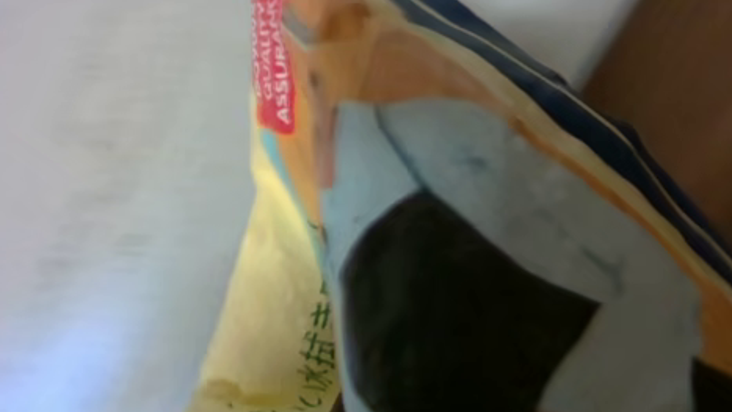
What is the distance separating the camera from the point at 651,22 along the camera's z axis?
0.609 feet

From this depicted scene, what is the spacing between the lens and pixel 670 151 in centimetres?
16.7

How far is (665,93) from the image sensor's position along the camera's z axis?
6.86 inches

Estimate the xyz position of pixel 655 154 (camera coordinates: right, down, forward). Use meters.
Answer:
(0.101, -0.018, 0.170)

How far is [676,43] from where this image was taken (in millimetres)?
177

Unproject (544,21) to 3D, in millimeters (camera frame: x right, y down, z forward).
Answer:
(64, -66, 176)

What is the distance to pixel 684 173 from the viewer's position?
0.531ft

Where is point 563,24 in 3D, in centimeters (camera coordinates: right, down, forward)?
(7.2, -6.6, 17.9)

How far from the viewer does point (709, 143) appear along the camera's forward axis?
159 millimetres

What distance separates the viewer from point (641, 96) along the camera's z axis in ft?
0.593

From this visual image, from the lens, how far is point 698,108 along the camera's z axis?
0.539 ft

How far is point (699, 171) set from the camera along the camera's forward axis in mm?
158
